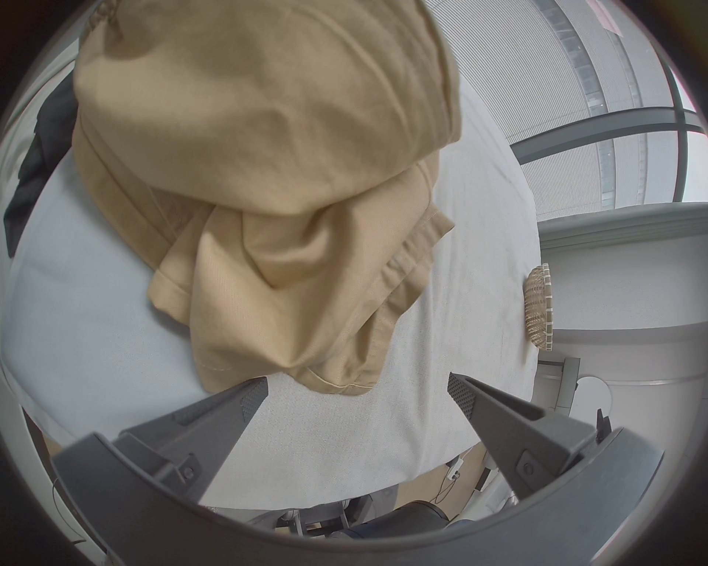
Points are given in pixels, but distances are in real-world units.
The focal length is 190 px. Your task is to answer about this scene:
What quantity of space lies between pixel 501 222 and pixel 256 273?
50.4cm

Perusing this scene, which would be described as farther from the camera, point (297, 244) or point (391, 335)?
point (391, 335)

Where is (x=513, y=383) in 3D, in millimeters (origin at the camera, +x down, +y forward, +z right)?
(286, 404, 457)

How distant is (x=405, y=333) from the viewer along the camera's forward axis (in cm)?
17.3

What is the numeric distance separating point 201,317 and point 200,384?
0.043m

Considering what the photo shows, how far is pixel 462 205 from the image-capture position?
0.260m

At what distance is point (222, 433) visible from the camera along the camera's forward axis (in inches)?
2.01

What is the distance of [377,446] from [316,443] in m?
0.069

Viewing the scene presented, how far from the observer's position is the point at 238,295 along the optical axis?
62 mm

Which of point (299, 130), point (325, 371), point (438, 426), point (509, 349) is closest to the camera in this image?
point (299, 130)

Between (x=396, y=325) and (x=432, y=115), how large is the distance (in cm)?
15.2

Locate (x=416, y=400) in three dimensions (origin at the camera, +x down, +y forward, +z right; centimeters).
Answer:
(12.6, 17.9, 6.8)

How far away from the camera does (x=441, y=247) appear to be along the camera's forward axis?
216 millimetres

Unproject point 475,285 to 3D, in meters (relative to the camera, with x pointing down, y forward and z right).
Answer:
(0.004, 0.265, 0.188)

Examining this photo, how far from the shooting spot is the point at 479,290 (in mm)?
274

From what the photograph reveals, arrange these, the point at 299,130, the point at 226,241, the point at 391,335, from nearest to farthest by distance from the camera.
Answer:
the point at 299,130
the point at 226,241
the point at 391,335

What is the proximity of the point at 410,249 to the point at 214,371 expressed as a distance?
0.148m

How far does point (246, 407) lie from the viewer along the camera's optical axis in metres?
0.070

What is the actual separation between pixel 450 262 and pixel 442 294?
46 mm

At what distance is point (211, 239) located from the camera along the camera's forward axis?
0.199ft

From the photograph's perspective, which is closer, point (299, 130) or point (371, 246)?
point (299, 130)

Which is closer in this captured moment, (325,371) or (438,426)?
(325,371)

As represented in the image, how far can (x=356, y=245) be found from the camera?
7.6 cm
